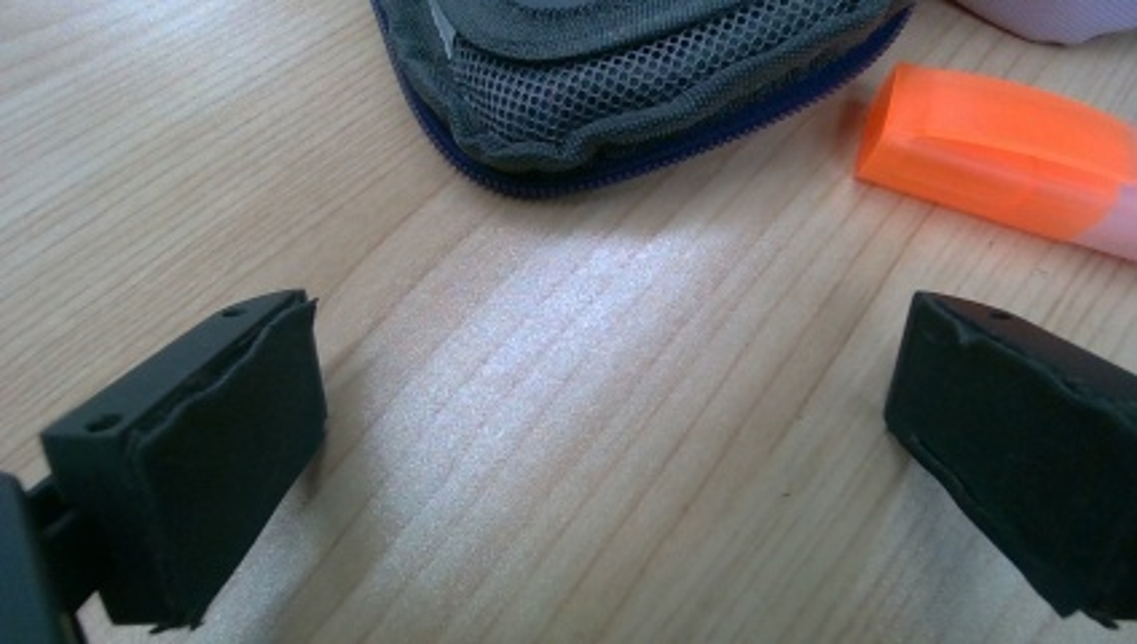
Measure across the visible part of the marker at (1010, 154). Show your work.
Physical size ~ 2.5 cm
Edges: (991, 221), (1030, 88)
Apparent size = sqrt((1030 - 991)**2 + (221 - 88)**2) = 139 px
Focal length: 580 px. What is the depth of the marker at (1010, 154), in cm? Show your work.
Depth = focal length * physical size / apparent size = 580 * 2.5 / 139 = 10.4 cm
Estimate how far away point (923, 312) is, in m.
0.079
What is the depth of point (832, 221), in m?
0.111
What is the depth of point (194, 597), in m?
0.061
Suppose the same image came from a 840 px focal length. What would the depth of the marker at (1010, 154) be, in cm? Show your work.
Depth = focal length * physical size / apparent size = 840 * 2.5 / 139 = 15.1 cm
